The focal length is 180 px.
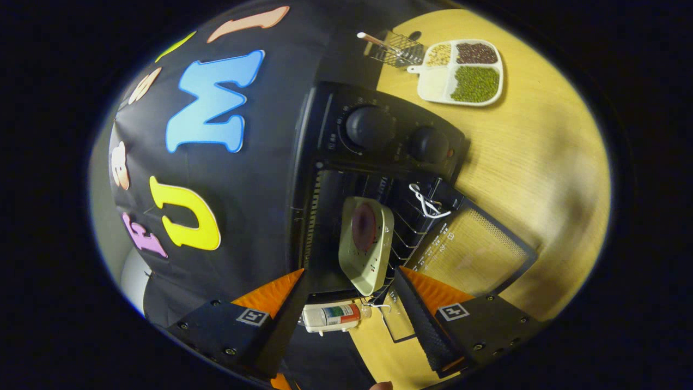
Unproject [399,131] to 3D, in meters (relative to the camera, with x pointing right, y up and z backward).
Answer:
(0.044, 0.062, -0.134)

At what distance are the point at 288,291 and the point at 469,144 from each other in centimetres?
25.4

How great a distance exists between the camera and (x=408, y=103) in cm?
12.3

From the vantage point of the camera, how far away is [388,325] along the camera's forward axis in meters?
0.255

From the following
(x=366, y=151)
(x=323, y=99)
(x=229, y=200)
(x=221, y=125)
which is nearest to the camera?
(x=323, y=99)

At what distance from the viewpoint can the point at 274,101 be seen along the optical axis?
1.259 ft

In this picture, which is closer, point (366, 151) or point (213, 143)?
point (366, 151)

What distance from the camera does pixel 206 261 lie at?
0.541 metres

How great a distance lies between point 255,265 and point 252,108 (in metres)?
0.666

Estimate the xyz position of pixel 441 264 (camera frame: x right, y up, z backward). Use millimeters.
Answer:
(127, -105, -190)

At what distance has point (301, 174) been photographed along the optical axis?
139mm

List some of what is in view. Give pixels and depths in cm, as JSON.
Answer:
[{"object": "black electric oven", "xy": [378, 162], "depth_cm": 14.7}]

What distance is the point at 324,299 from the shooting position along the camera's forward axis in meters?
0.232

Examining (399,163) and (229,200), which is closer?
(399,163)

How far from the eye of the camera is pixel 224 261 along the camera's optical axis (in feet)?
1.845

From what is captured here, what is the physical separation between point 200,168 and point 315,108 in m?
0.520

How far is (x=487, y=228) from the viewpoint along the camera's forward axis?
0.435ft

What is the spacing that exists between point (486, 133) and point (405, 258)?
0.651 feet
